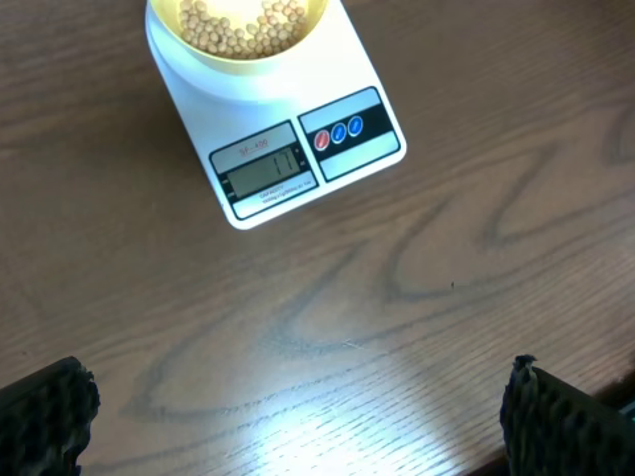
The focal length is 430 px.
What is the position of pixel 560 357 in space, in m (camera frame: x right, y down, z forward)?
(0.199, 0.098, 0.356)

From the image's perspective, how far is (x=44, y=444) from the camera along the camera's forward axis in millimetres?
76

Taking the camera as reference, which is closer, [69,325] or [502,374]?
[69,325]

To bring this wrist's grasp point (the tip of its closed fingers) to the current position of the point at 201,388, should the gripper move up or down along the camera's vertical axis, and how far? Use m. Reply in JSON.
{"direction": "down", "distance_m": 0.078}

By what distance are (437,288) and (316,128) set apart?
6.25 inches

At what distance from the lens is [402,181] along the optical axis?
35.5 centimetres

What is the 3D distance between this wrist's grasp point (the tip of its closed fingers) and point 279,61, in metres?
0.234

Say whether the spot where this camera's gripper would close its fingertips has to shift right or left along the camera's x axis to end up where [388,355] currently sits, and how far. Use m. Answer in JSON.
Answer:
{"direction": "right", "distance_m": 0.059}

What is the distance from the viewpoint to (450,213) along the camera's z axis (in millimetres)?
357

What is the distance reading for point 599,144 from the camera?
382mm

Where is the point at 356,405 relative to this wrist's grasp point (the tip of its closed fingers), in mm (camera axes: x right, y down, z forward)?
(34, 95, 235)

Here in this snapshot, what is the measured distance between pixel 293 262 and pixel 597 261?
25.9 centimetres

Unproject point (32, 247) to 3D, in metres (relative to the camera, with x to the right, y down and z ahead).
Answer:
(-0.212, 0.007, 0.311)

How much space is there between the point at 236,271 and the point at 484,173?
221 mm

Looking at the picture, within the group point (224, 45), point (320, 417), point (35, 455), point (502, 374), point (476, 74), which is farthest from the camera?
point (476, 74)

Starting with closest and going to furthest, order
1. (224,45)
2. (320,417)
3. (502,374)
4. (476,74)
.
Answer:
(224,45)
(320,417)
(502,374)
(476,74)

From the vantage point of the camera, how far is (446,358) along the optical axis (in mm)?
344

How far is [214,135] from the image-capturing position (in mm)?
315

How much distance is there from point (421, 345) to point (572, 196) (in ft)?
0.607

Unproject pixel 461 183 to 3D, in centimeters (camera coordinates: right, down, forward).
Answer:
(11.9, -4.6, 36.1)

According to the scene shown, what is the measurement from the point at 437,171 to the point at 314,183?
10.7 cm

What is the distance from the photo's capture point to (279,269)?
334 mm

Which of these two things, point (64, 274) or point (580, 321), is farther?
point (580, 321)

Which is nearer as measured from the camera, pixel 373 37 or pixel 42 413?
pixel 42 413

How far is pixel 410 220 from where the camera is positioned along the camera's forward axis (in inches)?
13.85

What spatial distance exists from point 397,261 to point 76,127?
0.272 metres

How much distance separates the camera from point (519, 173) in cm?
36.9
